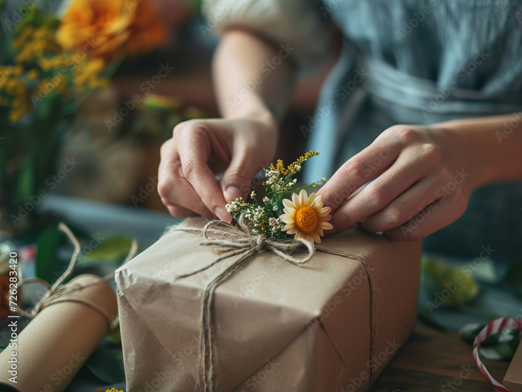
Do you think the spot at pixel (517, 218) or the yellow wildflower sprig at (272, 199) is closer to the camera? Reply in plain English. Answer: The yellow wildflower sprig at (272, 199), by the look of it.
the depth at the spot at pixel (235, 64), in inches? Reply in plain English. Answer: Approximately 29 inches.
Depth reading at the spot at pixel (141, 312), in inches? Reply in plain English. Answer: That's 19 inches.
